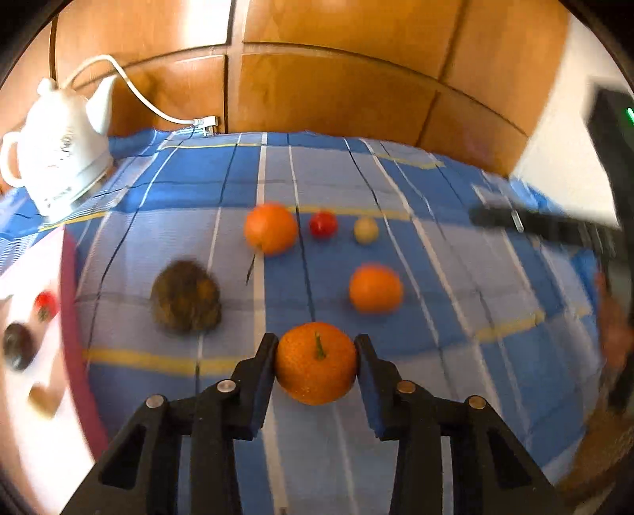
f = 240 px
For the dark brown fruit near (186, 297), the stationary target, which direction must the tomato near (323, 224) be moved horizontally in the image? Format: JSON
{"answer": "left"}

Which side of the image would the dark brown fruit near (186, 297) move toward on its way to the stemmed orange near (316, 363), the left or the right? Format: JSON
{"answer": "right"}

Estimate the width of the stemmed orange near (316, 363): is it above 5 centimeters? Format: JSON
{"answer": false}

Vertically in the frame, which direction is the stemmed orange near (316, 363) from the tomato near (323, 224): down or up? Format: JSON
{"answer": "down"}

